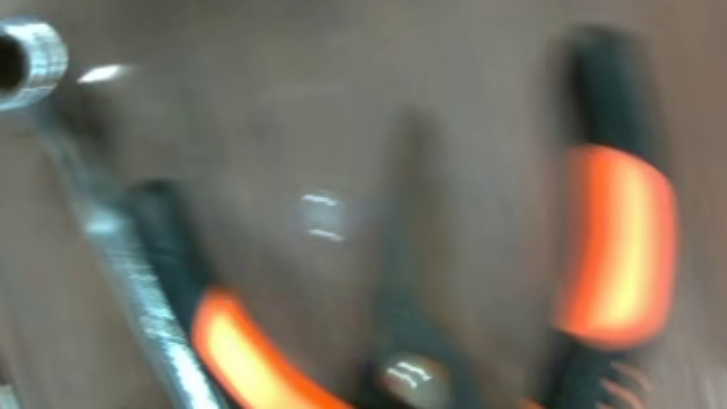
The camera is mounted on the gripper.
the point at x=713, y=33 camera depth = 16.0 centimetres.
the point at x=236, y=77 depth from viewpoint = 14.5 centimetres.
line length the point at x=105, y=329 to the point at x=369, y=389 = 6.3 centimetres.
